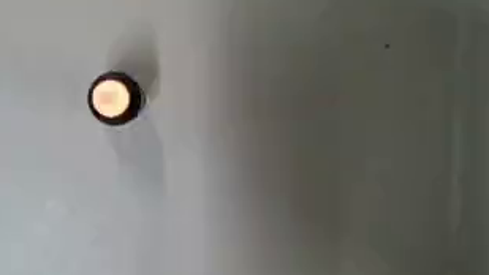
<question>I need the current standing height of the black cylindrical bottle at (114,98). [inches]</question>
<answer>About 3.7 inches.</answer>
